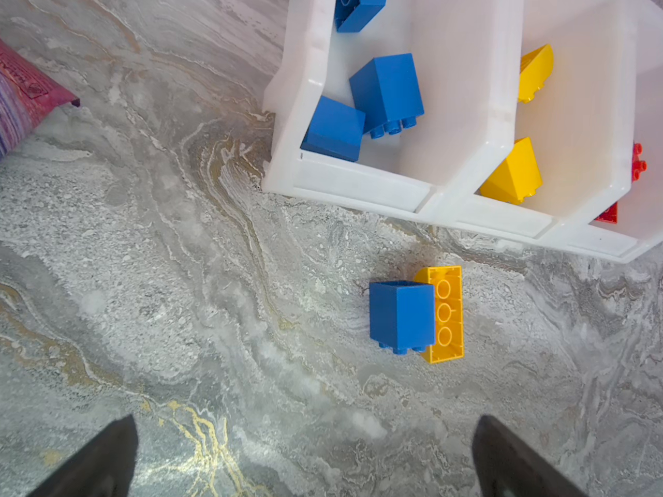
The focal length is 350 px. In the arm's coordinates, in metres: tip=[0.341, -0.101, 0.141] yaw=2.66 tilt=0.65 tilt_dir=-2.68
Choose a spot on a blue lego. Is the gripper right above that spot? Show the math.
Blue lego: at (386, 81)
Going straight down, the gripper lands at: (219, 334)
Offset right in the picture ≈ 0.097 m
Offset up in the picture ≈ 0.148 m
Picture right, in the arm's axes = (cos(yaw), sin(yaw)) = (cos(2.66), sin(2.66)) = (-0.886, 0.463)
Picture up, in the arm's axes = (-sin(yaw), cos(yaw)) = (-0.463, -0.886)
Move = offset right · picture right + offset up · picture up = 0.097 · (-0.886, 0.463) + 0.148 · (-0.463, -0.886) = (-0.154, -0.086) m
Goal = tip + move = (0.341, -0.101) + (-0.154, -0.086) = (0.187, -0.187) m
Distance to move = √((-0.154)² + (-0.086)²) = 0.176 m
Lined up (within 0.02 m)? 0.176 ≥ 0.02, so no
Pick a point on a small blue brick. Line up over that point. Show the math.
Small blue brick: at (334, 135)
Going straight down, the gripper lands at: (219, 334)
Offset right in the picture ≈ 0.069 m
Offset up in the picture ≈ 0.117 m
Picture right, in the arm's axes = (cos(yaw), sin(yaw)) = (cos(2.66), sin(2.66)) = (-0.886, 0.463)
Picture up, in the arm's axes = (-sin(yaw), cos(yaw)) = (-0.463, -0.886)
Move = offset right · picture right + offset up · picture up = 0.069 · (-0.886, 0.463) + 0.117 · (-0.463, -0.886) = (-0.115, -0.072) m
Goal = tip + move = (0.341, -0.101) + (-0.115, -0.072) = (0.226, -0.173) m
Distance to move = √((-0.115)² + (-0.072)²) = 0.136 m
Already lined up (within 0.02 m)? 0.136 ≥ 0.02, so no
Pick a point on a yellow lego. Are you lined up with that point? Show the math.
Yellow lego: at (448, 347)
Going straight down, the gripper lands at: (219, 334)
Offset right in the picture ≈ 0.167 m
Offset up in the picture ≈ -0.021 m
Picture right, in the arm's axes = (cos(yaw), sin(yaw)) = (cos(2.66), sin(2.66)) = (-0.886, 0.463)
Picture up, in the arm's axes = (-sin(yaw), cos(yaw)) = (-0.463, -0.886)
Move = offset right · picture right + offset up · picture up = 0.167 · (-0.886, 0.463) + (-0.021) · (-0.463, -0.886) = (-0.138, 0.096) m
Goal = tip + move = (0.341, -0.101) + (-0.138, 0.096) = (0.203, -0.005) m
Distance to move = √((-0.138)² + 0.096²) = 0.168 m
Lined up (within 0.02 m)? 0.168 ≥ 0.02, so no
